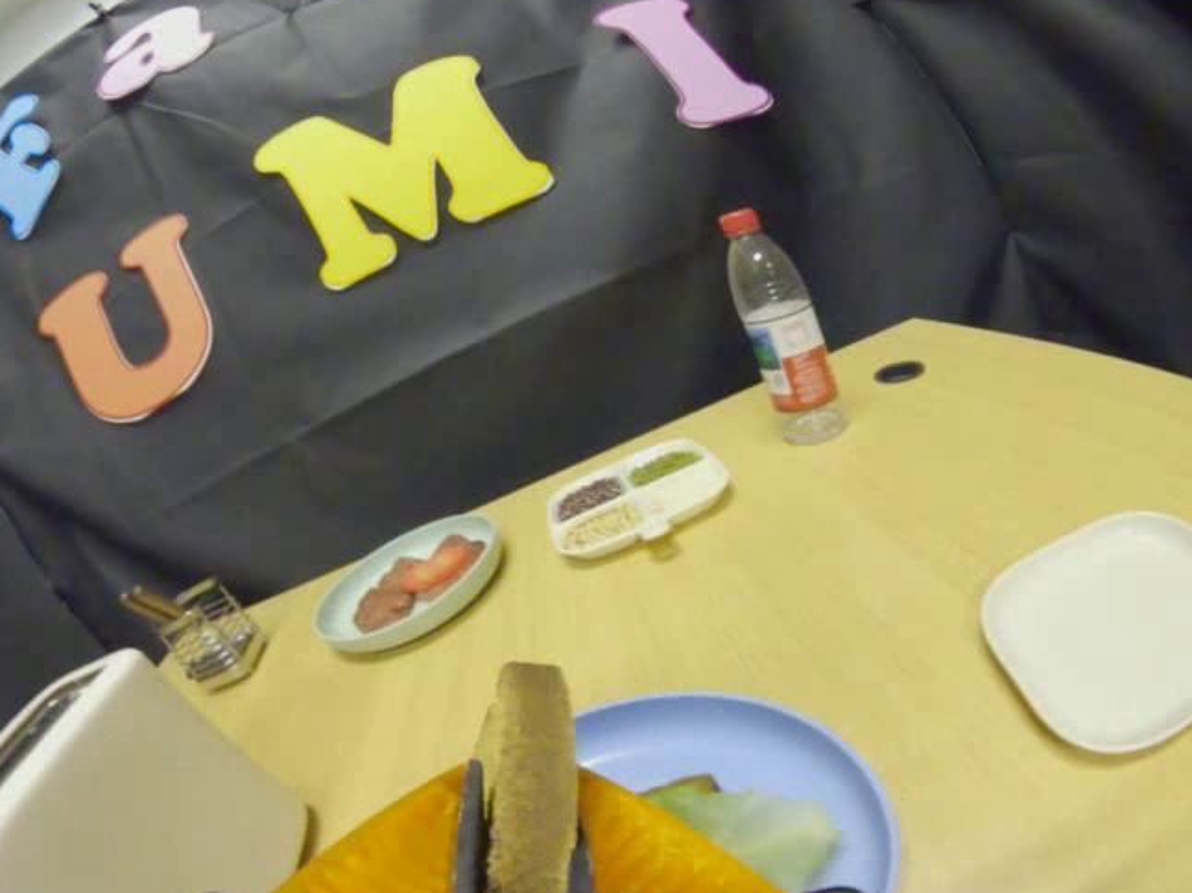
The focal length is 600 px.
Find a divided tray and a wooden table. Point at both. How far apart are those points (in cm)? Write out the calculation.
Divided tray: pixel (639, 497), depth ≈ 52.3 cm
Wooden table: pixel (905, 602), depth ≈ 27.3 cm
Difference across the image ≈ 12.7 cm
Depth difference = 52.3 - 27.3 = 25.0 cm
Distance = √(difference across the image² + depth difference²) = √(12.7² + 25.0²) = 28.0 cm
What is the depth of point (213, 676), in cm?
53.6
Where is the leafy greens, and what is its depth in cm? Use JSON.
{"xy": [766, 833], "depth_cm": 16.5}
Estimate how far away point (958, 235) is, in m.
0.690
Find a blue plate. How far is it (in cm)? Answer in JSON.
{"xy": [794, 750], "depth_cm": 20.1}
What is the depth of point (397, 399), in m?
0.799
